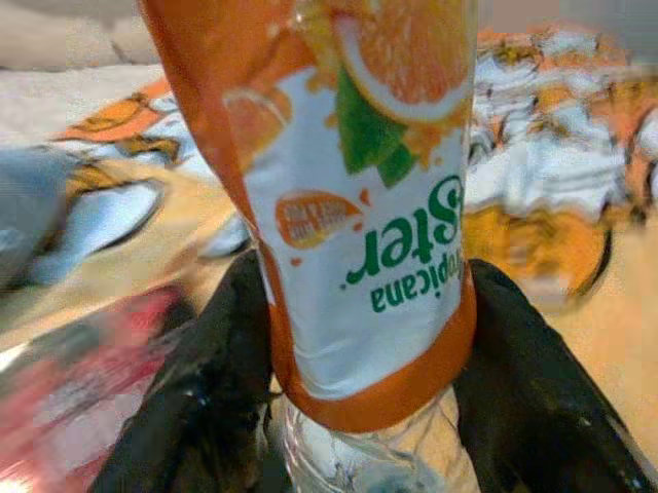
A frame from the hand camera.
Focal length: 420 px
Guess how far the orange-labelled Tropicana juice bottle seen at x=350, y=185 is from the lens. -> Close to 5.7 cm.
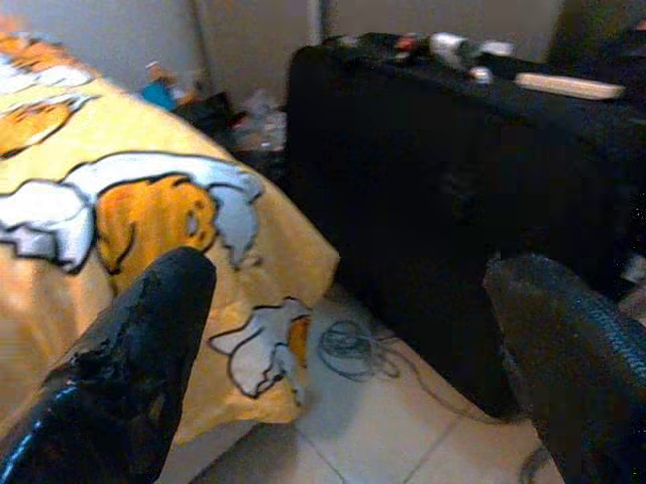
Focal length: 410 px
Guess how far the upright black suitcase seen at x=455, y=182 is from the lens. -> Close to 61.0 cm.
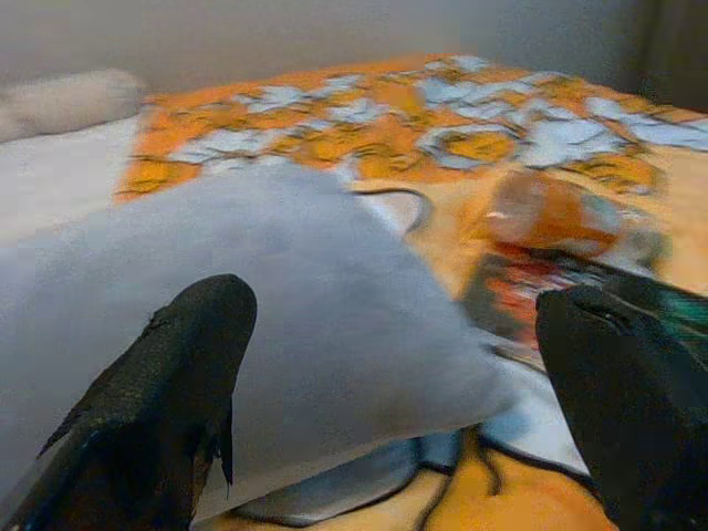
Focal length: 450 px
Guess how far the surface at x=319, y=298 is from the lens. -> Close to 21.4 cm.
